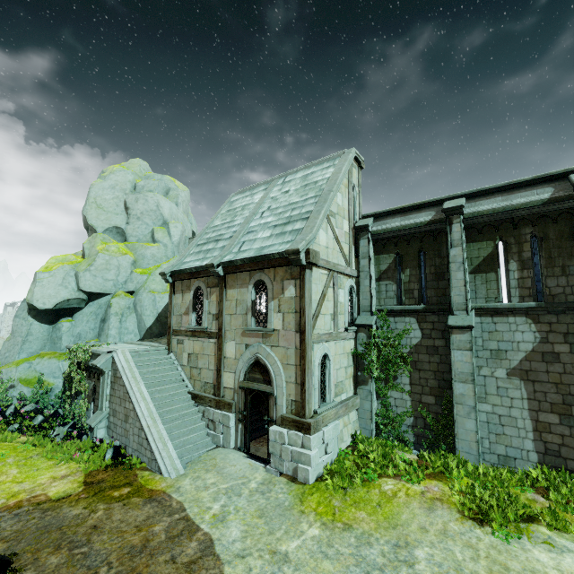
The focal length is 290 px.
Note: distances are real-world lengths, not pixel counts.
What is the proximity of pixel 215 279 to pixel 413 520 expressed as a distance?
10703 millimetres

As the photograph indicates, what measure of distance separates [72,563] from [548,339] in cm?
1438

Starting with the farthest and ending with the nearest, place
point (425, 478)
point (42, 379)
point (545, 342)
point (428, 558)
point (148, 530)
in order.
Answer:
point (42, 379) > point (545, 342) > point (425, 478) > point (148, 530) > point (428, 558)

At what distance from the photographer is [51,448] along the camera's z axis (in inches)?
431

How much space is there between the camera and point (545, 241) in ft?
32.5

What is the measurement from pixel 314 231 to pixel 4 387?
19051 millimetres

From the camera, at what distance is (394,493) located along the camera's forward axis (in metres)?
8.28

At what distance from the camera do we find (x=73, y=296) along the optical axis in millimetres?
18172

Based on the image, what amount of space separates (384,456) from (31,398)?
18.9 metres

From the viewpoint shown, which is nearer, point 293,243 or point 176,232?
point 293,243

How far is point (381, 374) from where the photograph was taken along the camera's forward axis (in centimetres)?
1253

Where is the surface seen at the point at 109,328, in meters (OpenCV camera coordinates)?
(-11.10, 2.61, 17.98)

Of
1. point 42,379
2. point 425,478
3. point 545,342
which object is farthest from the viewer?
point 42,379

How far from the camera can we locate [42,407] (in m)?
16.4

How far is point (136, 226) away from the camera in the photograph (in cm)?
2244

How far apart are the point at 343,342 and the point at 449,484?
5.65 m

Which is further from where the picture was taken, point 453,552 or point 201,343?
point 201,343

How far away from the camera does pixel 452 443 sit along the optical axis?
412 inches

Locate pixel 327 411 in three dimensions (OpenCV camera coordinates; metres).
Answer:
(1.47, 4.46, 10.31)

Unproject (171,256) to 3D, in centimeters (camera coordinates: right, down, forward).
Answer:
(-894, -233, 2227)

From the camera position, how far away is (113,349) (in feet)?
44.3

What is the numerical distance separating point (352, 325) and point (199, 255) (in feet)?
27.3

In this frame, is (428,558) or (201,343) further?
(201,343)
